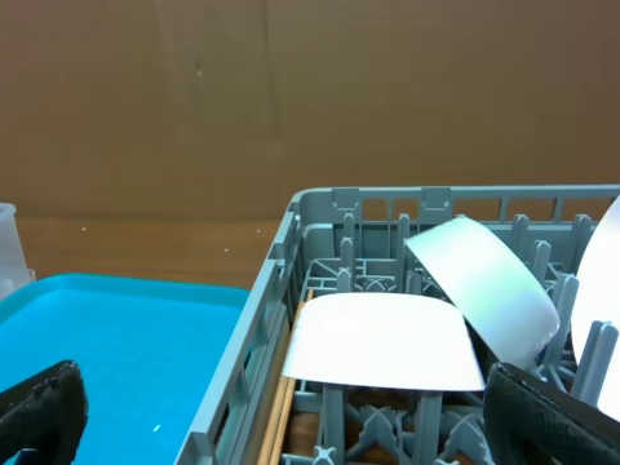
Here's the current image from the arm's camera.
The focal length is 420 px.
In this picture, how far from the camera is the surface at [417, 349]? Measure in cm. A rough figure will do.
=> approx. 22 centimeters
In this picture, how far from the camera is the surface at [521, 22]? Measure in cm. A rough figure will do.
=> approx. 49 centimeters
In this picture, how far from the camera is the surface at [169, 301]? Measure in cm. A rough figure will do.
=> approx. 46 centimeters
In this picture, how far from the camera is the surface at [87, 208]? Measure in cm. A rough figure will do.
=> approx. 71 centimeters
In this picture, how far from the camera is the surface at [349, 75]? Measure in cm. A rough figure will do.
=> approx. 54 centimeters
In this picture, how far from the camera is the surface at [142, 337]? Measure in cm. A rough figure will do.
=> approx. 40 centimeters
